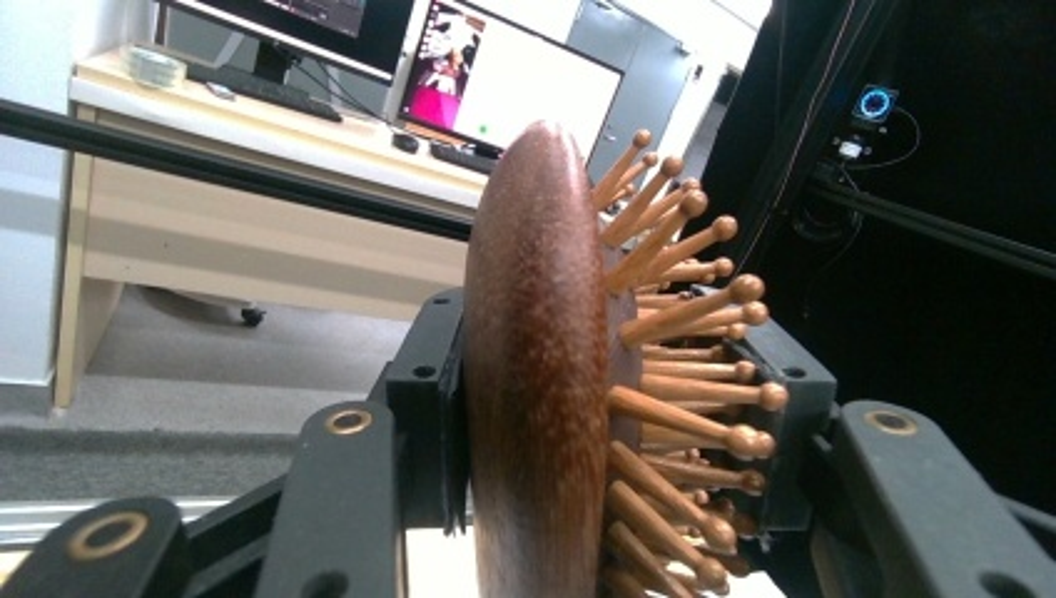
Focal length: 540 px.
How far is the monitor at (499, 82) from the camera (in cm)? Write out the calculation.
Real size ≈ 59.9 cm
Edges: (416, 55), (603, 117)
Size in the image = √((603 − 416)² + (117 − 55)²) = 197 px
Depth = focal length × real size / size in the image = 540 × 59.9 / 197 = 164.2 cm
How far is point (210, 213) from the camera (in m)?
1.140
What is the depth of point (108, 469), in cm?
110.2
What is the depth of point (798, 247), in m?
1.350
